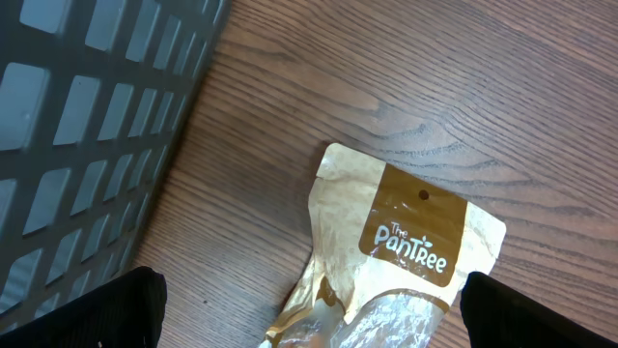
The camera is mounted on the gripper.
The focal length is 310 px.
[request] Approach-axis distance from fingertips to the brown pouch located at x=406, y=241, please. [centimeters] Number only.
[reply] 9.8
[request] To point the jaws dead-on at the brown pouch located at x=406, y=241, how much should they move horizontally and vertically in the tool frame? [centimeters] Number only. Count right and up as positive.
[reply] [6.5, -6.0]
